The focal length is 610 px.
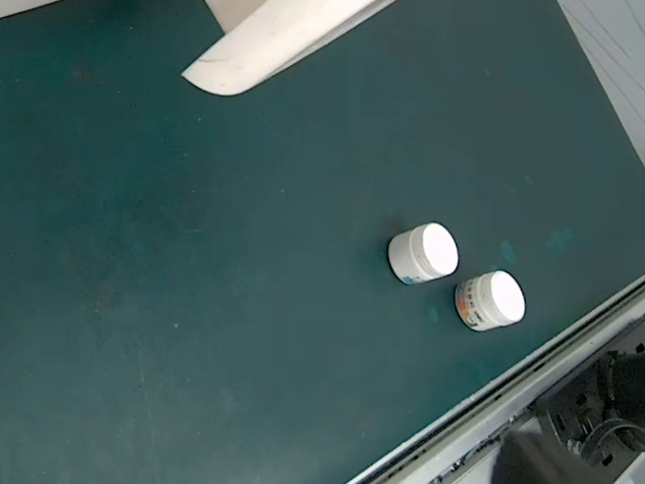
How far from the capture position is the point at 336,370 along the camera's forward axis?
40.1 cm

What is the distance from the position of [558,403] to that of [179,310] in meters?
0.306

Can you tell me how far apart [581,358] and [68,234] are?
0.420 metres

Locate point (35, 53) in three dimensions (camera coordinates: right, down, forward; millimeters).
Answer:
(-162, -98, 313)

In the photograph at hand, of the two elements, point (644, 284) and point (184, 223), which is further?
point (644, 284)

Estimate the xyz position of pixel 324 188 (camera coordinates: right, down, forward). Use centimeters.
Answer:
(-0.1, -3.6, 42.9)

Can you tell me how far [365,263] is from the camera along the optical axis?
43.7 centimetres

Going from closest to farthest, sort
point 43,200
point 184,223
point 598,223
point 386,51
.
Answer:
point 43,200
point 184,223
point 386,51
point 598,223

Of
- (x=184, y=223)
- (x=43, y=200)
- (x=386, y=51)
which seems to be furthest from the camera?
(x=386, y=51)

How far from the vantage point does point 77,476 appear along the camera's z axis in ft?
0.955

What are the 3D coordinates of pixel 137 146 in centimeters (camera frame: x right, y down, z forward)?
(-10.8, -5.1, 34.3)

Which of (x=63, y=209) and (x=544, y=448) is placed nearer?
(x=544, y=448)

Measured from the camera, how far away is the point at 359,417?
1.328ft

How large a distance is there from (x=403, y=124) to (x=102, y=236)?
267 millimetres

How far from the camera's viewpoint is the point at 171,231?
34.7 cm

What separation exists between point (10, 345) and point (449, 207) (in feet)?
1.113

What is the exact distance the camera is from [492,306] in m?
0.466

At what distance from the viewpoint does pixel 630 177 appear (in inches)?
27.70

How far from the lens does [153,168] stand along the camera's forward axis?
347 mm

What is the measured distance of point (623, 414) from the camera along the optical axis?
21.46 inches

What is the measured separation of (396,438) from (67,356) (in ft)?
0.702

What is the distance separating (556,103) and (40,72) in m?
0.516

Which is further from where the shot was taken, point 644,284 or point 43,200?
point 644,284
